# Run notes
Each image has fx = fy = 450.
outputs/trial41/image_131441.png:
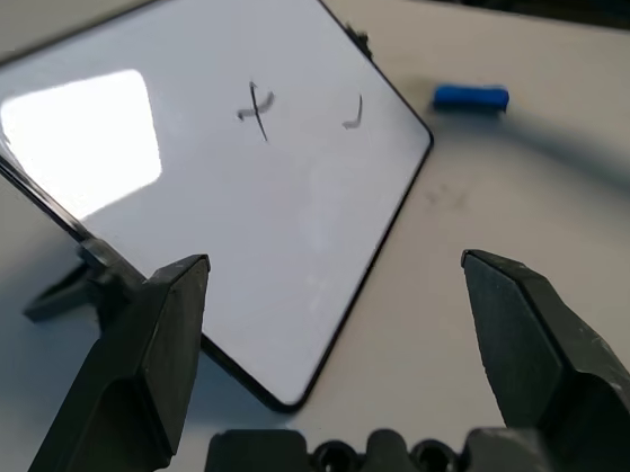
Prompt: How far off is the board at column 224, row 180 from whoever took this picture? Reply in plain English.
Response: Depth: 10.7 cm.

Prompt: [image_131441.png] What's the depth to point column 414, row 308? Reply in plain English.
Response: Estimated at 12.4 cm.

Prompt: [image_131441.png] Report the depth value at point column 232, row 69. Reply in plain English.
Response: 12.1 cm or so.

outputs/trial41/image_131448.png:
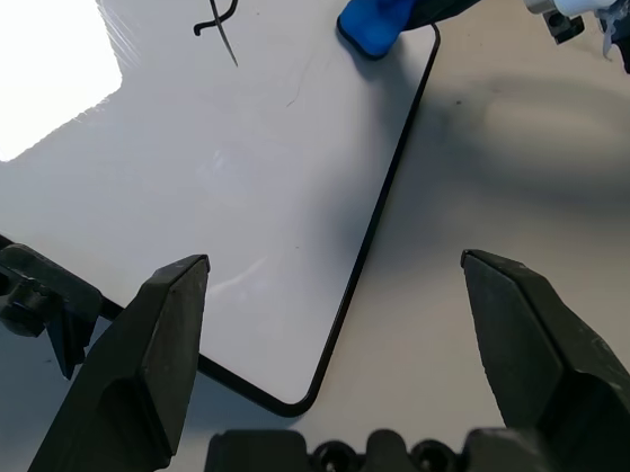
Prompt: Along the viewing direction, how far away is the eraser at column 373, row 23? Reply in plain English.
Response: Depth: 12.0 cm.

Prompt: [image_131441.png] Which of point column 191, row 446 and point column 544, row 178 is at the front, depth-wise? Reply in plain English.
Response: It looks like point column 191, row 446 is nearer.

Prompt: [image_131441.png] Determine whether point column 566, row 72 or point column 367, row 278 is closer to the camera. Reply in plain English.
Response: Going with point column 367, row 278.

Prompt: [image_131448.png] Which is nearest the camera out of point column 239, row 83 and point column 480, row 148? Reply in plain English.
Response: It's point column 239, row 83.

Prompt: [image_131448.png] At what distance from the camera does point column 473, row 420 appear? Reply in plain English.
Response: The camera is 8.3 cm from point column 473, row 420.

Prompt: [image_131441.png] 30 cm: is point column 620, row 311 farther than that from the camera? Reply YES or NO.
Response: NO

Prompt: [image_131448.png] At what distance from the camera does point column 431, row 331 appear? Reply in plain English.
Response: Estimated at 9.4 cm.

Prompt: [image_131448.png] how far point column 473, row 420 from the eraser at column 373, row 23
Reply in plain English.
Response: roughly 9.9 cm

